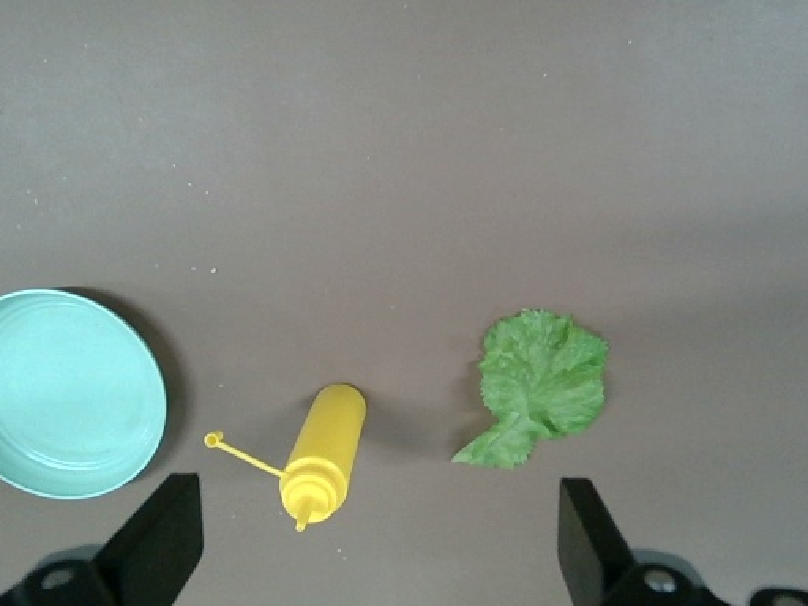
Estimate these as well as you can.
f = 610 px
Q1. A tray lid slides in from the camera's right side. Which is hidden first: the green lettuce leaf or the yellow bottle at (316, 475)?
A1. the green lettuce leaf

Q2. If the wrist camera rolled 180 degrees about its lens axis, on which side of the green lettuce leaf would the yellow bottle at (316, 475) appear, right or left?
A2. right

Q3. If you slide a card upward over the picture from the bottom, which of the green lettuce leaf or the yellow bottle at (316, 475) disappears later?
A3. the green lettuce leaf

